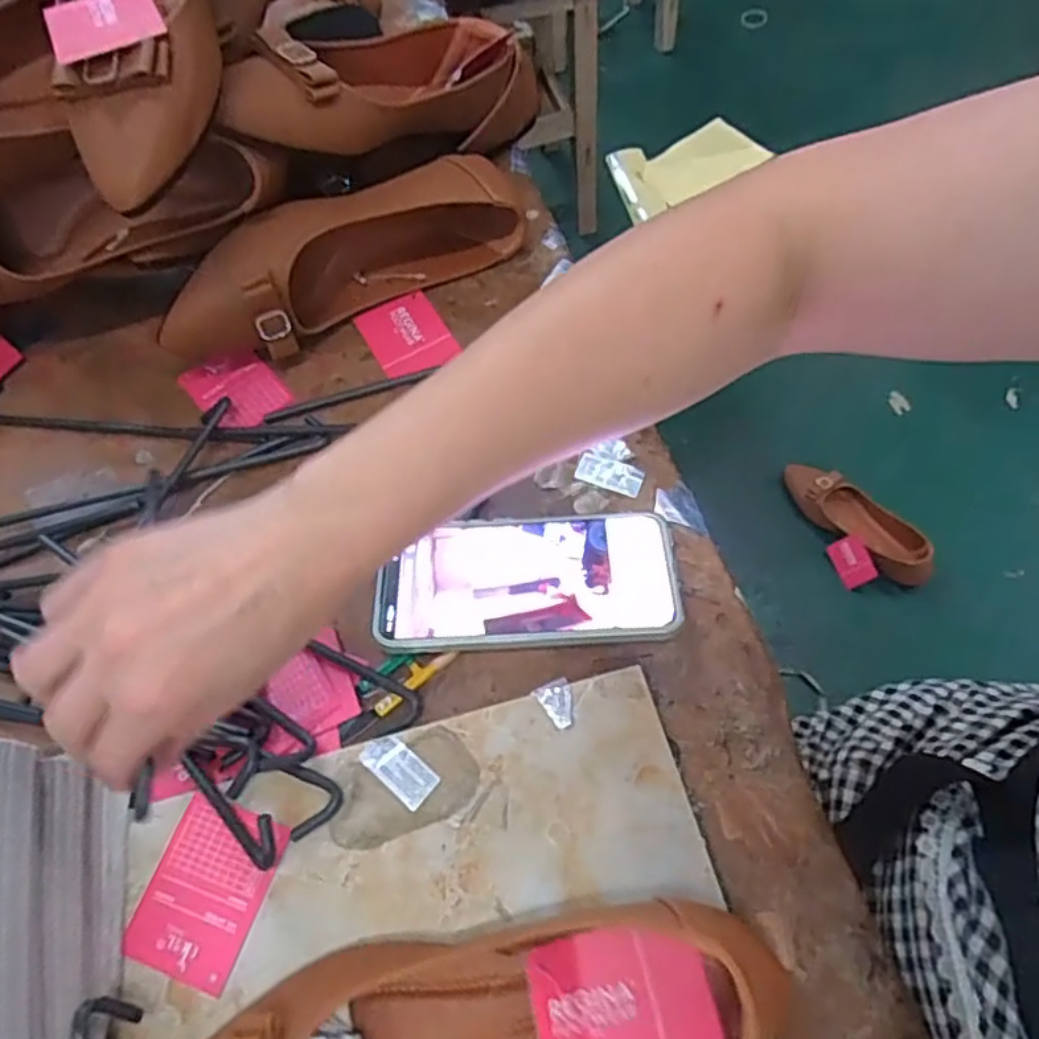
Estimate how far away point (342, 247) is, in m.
0.48
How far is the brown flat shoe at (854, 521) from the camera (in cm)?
117.6
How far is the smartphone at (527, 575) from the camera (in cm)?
41.6
